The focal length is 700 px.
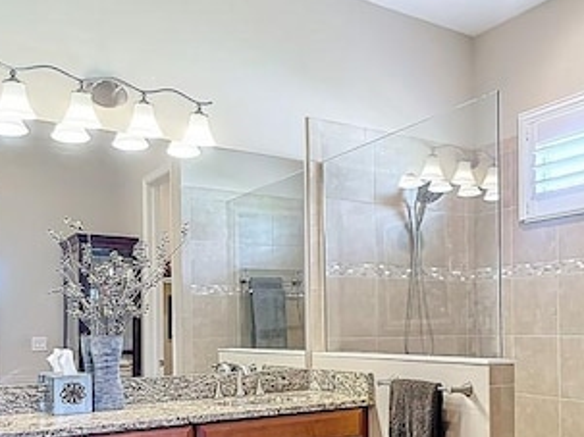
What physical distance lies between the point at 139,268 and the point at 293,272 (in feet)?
2.40

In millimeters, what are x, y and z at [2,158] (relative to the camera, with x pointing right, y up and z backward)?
(-1090, 211, -2957)

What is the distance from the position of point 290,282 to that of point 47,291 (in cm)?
105

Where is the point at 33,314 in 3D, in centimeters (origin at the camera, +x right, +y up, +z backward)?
(-98, -39, -286)

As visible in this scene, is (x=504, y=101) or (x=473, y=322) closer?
(x=473, y=322)

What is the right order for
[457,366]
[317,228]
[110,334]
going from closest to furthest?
[457,366], [110,334], [317,228]

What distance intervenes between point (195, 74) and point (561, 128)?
178 centimetres

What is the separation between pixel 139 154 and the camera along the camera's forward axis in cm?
317

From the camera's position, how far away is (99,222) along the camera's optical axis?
9.98 ft

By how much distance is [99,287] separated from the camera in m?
2.94

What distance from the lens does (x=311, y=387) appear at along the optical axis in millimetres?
3264

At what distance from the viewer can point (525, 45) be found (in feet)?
12.4

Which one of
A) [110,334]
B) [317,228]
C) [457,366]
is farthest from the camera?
[317,228]

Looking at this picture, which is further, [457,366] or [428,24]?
[428,24]

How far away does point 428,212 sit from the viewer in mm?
3492

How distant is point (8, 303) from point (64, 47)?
3.45ft

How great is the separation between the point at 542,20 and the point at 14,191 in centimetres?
267

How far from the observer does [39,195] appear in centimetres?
298

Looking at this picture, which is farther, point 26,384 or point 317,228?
point 317,228

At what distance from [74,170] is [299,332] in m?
1.19

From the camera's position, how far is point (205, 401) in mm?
3017

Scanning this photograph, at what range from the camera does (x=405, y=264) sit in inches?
136

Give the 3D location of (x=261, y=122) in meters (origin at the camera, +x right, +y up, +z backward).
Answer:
(-0.13, 0.45, -3.48)
